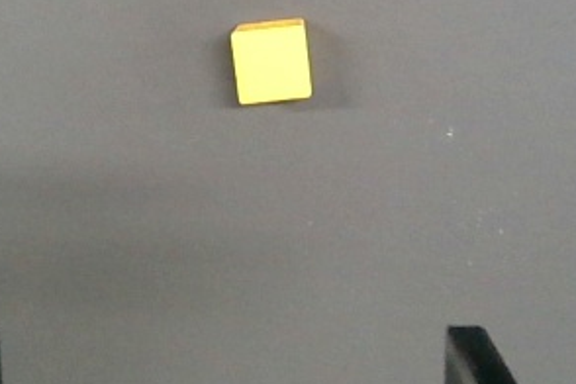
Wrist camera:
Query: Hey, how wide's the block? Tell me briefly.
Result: 0.051 m wide.
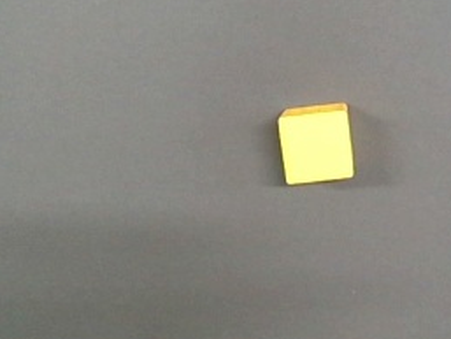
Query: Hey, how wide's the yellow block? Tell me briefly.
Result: 0.054 m wide.
